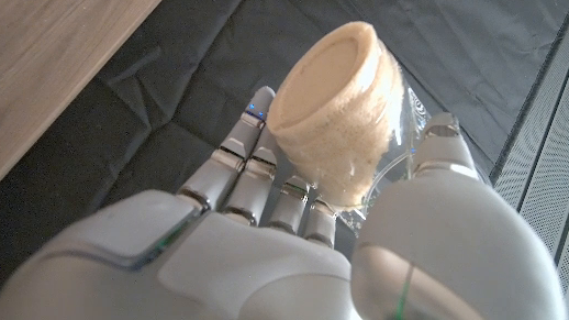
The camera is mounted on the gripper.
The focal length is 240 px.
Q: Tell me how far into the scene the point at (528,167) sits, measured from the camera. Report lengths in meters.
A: 1.224 meters from the camera.
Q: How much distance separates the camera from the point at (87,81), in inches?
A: Roughly 15.3 inches from the viewpoint.
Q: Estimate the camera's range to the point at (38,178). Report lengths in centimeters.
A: Around 39.6 centimeters.
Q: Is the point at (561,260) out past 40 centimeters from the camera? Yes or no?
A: Yes.
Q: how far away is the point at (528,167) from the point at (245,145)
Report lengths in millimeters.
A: Straight line: 1769 millimeters.
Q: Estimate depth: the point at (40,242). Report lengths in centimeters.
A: Estimated at 39.7 centimeters.
